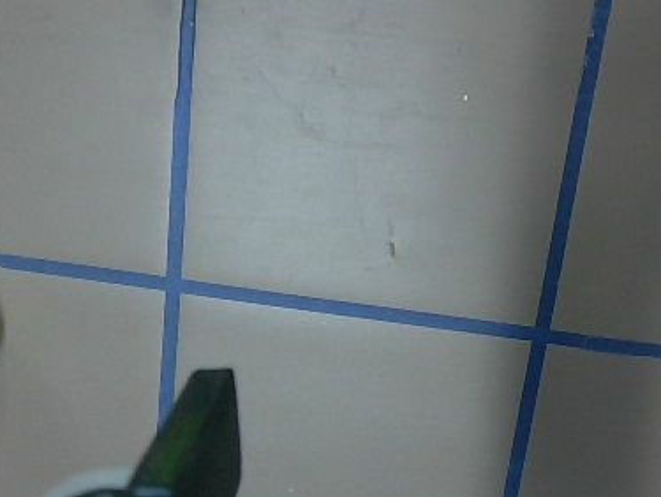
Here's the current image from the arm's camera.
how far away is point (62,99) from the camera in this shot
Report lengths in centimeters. approximately 52.2 cm
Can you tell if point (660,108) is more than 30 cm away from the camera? yes
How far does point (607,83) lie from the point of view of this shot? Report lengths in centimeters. approximately 46.6 cm
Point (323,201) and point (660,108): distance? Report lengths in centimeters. approximately 21.2 cm
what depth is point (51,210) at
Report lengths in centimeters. approximately 54.8 cm
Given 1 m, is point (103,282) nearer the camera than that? yes
